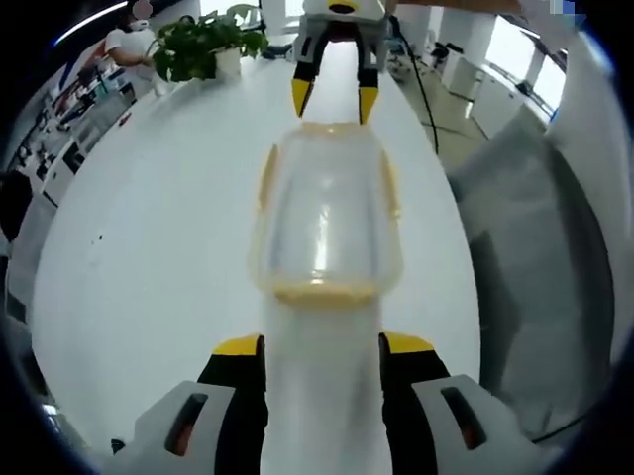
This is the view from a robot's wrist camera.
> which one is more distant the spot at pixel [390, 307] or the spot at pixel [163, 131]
The spot at pixel [163, 131]
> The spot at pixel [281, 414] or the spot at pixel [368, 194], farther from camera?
The spot at pixel [368, 194]
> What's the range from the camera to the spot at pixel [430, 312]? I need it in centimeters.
Around 19.1cm
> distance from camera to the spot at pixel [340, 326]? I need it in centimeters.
Around 18.6cm
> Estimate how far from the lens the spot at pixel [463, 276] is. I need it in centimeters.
Around 20.8cm
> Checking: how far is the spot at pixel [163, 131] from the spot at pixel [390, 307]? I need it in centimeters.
Around 58.4cm
